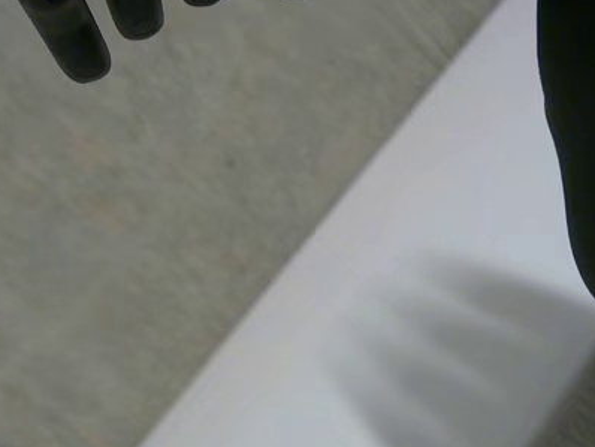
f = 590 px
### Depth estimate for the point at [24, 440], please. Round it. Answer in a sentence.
The depth is 20 inches.

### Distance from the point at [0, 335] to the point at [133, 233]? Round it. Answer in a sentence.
I get 5 inches.

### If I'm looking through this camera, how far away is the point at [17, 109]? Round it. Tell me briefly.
Looks like 19 inches.

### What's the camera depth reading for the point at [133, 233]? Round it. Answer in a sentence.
It's roughly 20 inches from the lens.

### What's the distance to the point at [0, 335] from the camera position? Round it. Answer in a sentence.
The depth is 20 inches.

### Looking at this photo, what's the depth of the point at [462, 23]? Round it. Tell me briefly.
Depth: 22 inches.

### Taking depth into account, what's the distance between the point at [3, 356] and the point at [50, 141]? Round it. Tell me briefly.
Roughly 7 inches.

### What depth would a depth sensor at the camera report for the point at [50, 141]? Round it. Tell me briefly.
Estimated at 19 inches.

